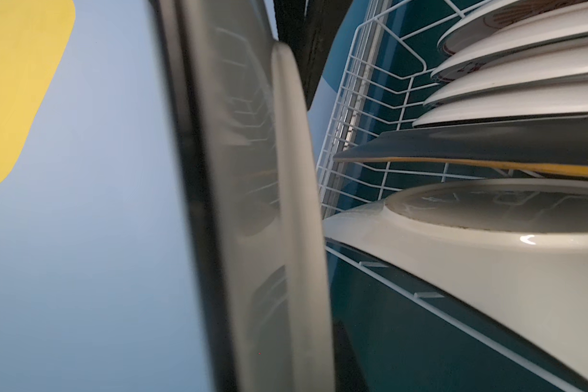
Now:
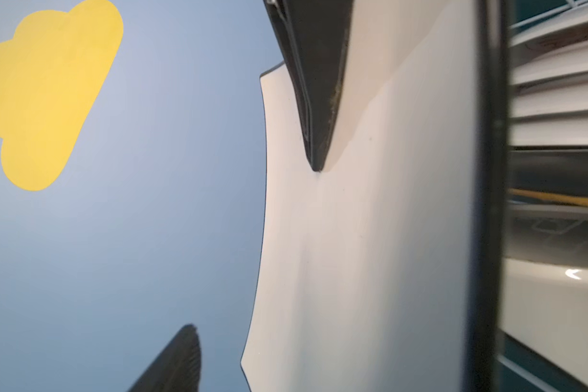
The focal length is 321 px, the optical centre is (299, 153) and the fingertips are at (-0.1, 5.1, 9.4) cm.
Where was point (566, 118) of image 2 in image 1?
[519, 90]
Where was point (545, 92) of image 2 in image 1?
[501, 66]
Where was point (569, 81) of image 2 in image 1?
[523, 54]
